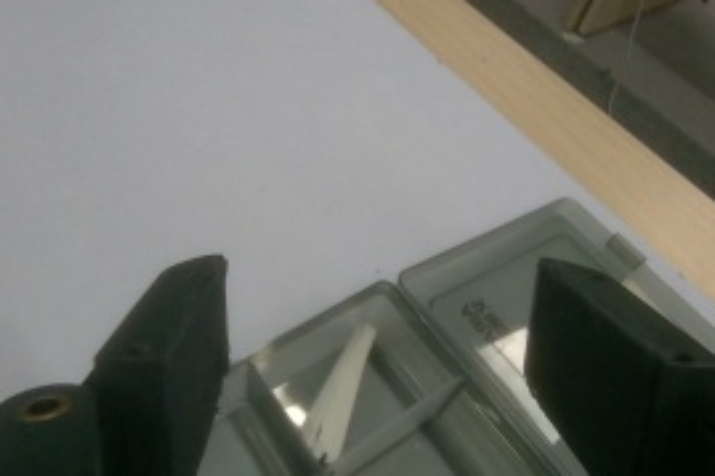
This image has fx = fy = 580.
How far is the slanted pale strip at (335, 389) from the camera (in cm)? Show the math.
Physical span ≈ 5.2 cm
Opposite edges: (316, 455), (354, 330)
Span in pixels = √((354 - 316)² + (455 - 330)²) = 131 px
Distance = focal length × physical span / span in pixels = 580 × 5.2 / 131 = 23.0 cm
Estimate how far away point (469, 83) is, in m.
0.402
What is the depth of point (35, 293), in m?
0.254
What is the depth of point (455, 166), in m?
0.331
